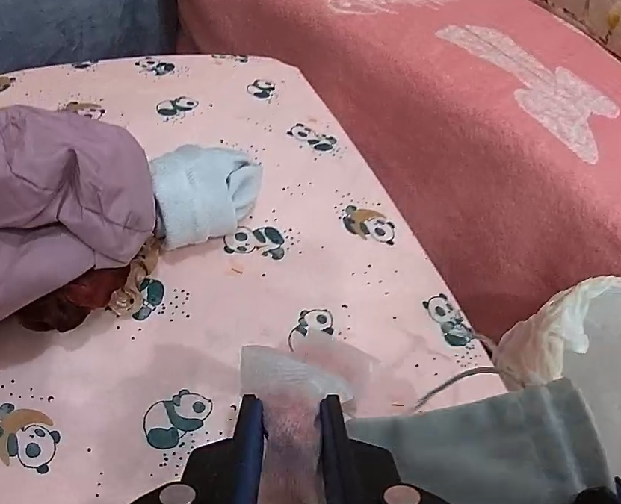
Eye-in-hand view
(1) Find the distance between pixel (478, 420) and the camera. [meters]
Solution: 0.145 m
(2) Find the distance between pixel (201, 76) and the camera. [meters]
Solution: 0.357 m
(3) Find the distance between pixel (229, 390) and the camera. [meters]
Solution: 0.197 m
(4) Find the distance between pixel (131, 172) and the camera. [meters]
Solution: 0.179 m
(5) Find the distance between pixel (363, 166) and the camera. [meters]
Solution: 0.329 m
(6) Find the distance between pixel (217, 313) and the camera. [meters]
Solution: 0.221 m
